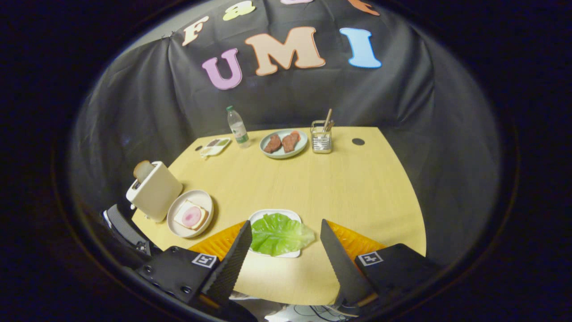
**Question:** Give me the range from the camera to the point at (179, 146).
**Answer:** 0.867 m

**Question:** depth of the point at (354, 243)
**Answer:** 0.095 m

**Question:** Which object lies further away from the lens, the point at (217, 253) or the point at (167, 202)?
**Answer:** The point at (167, 202)

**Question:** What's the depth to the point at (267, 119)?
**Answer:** 0.826 m

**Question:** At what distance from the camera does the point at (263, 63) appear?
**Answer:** 0.571 m

